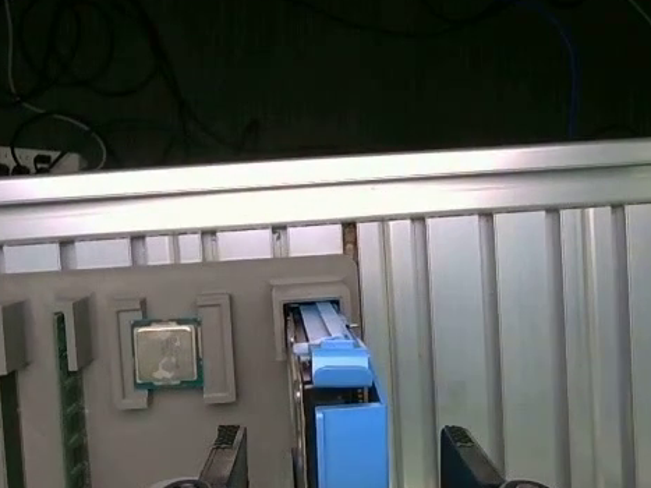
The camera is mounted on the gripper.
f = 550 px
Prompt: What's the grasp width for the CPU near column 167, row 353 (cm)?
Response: 3.5

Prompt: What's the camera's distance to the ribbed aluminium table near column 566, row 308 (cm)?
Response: 32.4

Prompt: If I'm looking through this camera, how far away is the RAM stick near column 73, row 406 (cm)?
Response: 28.7

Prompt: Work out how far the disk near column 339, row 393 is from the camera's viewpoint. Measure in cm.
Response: 16.0

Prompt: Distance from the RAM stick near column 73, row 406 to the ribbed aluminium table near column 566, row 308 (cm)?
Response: 28.2

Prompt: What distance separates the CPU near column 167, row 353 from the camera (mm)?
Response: 293

